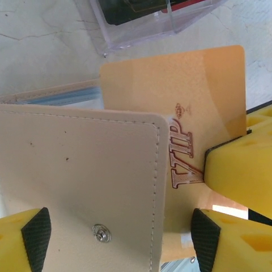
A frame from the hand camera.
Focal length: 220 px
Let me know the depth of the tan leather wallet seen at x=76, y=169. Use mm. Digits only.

80

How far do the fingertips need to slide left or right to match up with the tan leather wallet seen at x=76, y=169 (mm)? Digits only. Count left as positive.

16

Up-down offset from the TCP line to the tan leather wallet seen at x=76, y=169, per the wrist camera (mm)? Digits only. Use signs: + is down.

-26

